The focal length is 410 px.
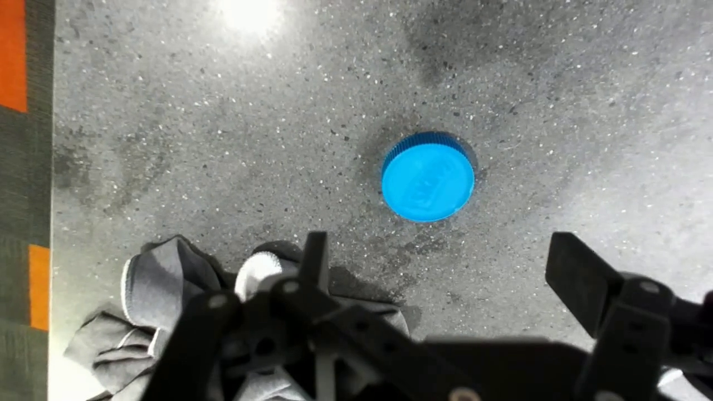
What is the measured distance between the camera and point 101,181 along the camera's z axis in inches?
13.49

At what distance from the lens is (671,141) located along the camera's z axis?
31.4 centimetres

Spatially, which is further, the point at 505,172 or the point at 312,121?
the point at 505,172

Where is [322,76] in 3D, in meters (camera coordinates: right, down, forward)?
(-0.026, -0.089, 0.289)

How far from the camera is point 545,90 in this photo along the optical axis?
0.293 m

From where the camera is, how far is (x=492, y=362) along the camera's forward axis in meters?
0.089

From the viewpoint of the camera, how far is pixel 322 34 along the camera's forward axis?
274mm

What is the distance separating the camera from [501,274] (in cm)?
39.2

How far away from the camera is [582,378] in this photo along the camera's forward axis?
74 millimetres

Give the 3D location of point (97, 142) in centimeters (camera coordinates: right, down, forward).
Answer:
(-20.7, -4.6, 32.3)

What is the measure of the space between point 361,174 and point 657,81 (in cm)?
22.2

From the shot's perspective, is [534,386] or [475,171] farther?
[475,171]

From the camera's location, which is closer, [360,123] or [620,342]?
[620,342]

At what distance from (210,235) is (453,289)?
0.780 feet

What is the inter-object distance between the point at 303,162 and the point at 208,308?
9.09 inches

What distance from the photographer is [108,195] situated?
13.79 inches

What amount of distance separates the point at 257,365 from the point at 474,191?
0.263 meters

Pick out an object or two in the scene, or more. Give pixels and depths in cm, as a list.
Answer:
- grey cloth [162, 284]: 34.8 cm
- blue lid [428, 181]: 31.5 cm
